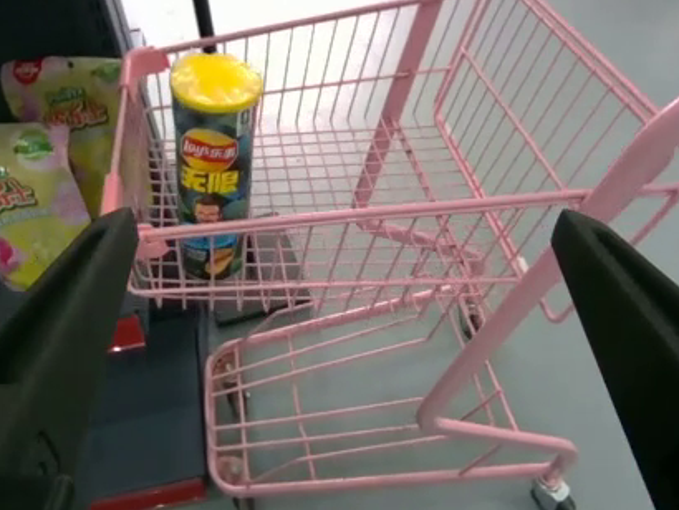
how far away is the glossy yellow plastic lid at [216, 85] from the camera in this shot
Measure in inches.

Approx. 15.5 in.

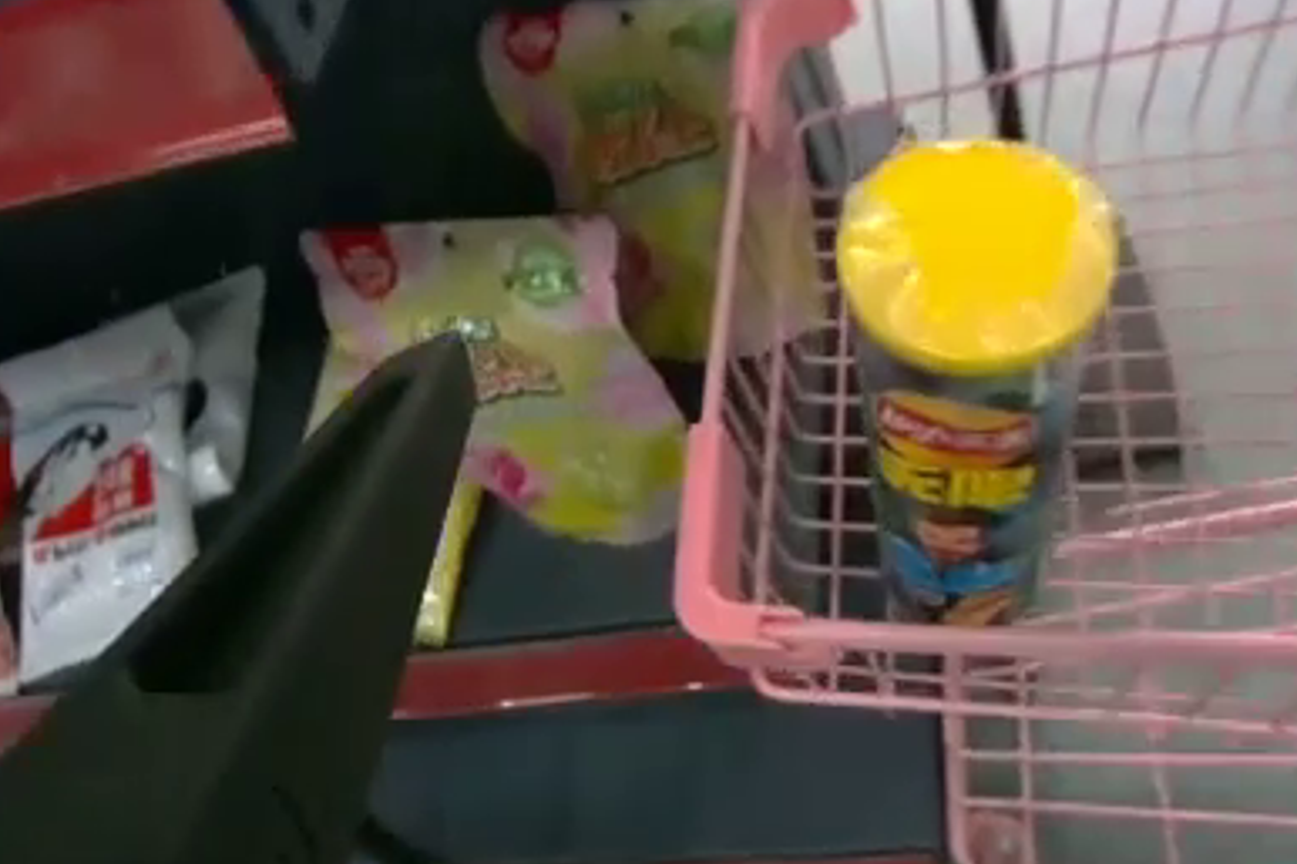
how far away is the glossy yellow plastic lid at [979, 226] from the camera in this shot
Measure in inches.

Approx. 10.6 in.

